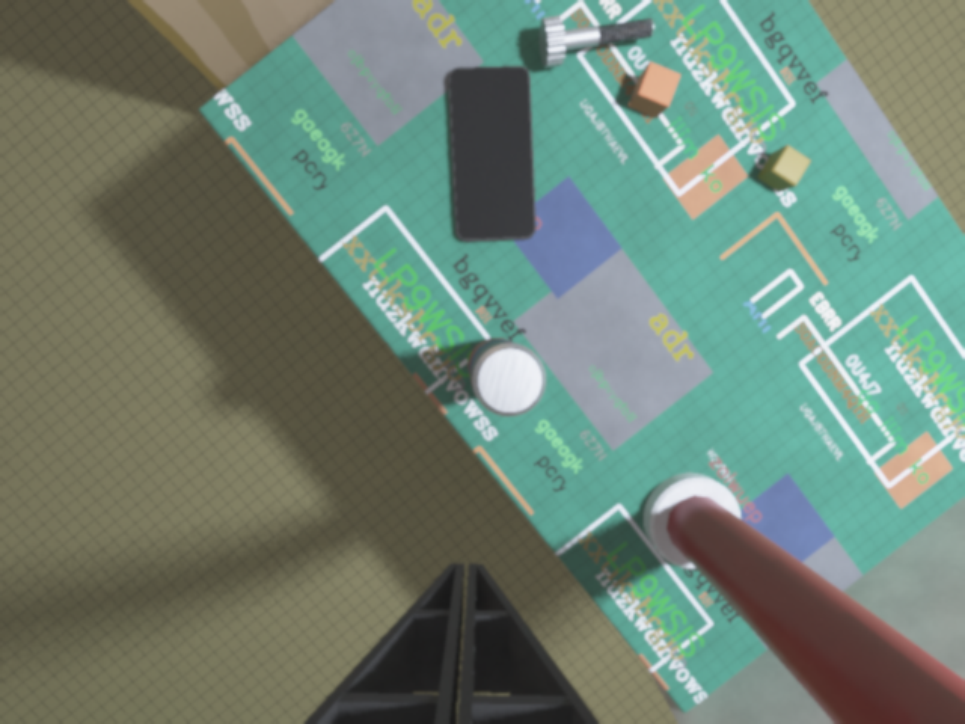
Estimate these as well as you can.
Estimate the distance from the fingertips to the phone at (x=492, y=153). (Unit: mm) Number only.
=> 449
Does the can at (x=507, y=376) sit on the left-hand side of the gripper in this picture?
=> no
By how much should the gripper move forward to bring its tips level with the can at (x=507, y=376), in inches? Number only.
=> 10.7
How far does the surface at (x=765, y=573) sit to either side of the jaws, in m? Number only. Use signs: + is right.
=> 0.193
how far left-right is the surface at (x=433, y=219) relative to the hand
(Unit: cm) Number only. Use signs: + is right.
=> -4.2
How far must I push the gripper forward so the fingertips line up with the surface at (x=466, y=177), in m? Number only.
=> 0.395
